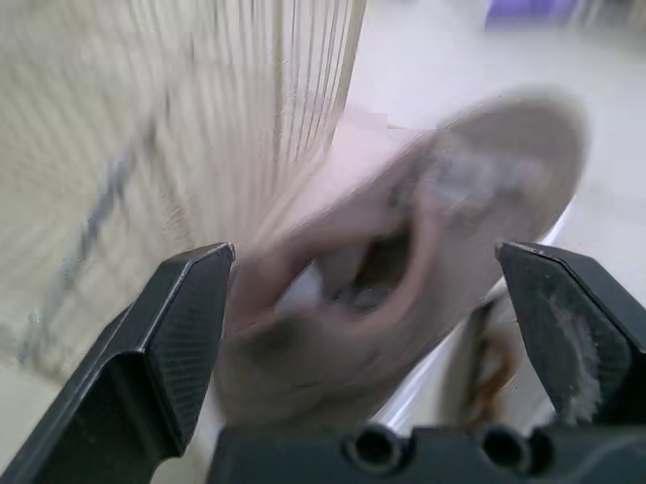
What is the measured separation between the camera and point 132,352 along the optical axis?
0.190ft

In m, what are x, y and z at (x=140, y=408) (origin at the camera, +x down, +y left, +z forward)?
(0.027, 0.030, 0.063)

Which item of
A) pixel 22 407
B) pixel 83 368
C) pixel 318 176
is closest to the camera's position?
pixel 83 368

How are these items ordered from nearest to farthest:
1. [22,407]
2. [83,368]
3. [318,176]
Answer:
[83,368], [22,407], [318,176]

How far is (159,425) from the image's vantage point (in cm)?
6.6

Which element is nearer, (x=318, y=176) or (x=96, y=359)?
(x=96, y=359)

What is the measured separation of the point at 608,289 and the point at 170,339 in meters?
0.08

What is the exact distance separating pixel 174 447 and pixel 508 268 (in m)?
0.08

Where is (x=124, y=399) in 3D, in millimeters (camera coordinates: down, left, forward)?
(24, 31, 60)

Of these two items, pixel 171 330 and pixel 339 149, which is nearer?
pixel 171 330

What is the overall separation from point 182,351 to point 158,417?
0.01 meters

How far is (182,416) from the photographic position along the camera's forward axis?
0.07 meters

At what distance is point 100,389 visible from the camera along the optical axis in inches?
2.19

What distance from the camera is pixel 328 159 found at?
0.913 ft

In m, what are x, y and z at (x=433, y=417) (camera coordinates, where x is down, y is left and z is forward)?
(0.079, -0.049, 0.175)

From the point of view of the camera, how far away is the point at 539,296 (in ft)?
0.27

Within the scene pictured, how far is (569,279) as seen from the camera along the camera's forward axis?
0.07 m

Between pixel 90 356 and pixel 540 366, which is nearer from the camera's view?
pixel 90 356

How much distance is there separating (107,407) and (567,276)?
80 millimetres

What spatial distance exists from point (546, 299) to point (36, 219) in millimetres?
267

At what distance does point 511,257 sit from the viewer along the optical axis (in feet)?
0.31

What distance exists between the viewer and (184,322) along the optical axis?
0.07m
